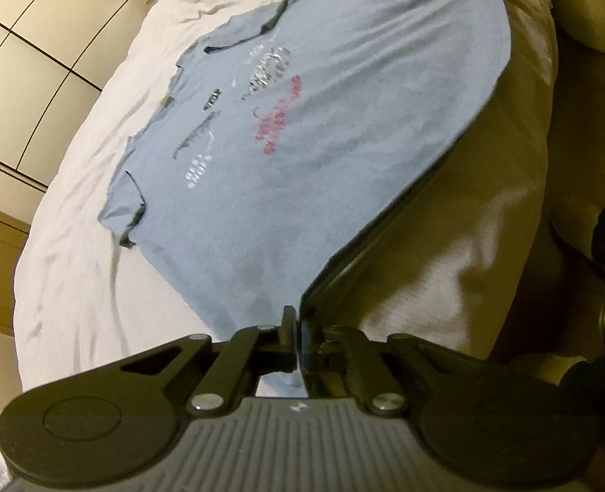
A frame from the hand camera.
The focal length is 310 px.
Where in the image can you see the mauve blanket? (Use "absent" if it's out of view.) absent
Which one's further back, the blue T-shirt at [305, 148] or the spot at pixel [461, 209]? (Use "absent" if it's out of view.) The blue T-shirt at [305, 148]
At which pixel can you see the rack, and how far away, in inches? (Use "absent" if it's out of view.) absent
how far apart the spot at pixel [174, 157] and the spot at pixel [294, 119]
Answer in inches. Roughly is fine. 7 in
Estimate how far from the lens the bed at [76, 289] is. Answer in inches. Roughly is fine. (Use "absent" if it's out of view.) 16 in
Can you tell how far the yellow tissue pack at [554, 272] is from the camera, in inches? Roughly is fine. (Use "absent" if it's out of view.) absent
What's the depth to the spot at pixel [332, 172], in inches? Roughly is fine. 8 in
